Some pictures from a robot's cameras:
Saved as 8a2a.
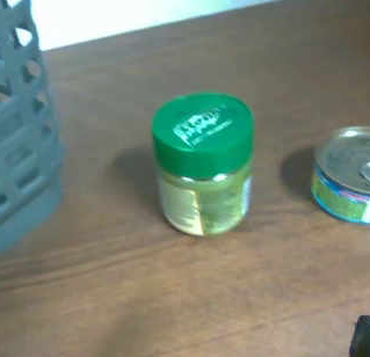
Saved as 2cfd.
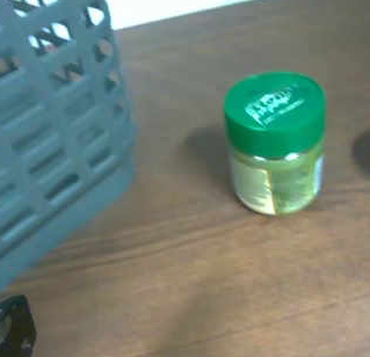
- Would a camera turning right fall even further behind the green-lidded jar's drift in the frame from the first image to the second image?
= no
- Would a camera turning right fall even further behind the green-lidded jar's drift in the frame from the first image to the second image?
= no
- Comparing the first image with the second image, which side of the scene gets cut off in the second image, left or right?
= right
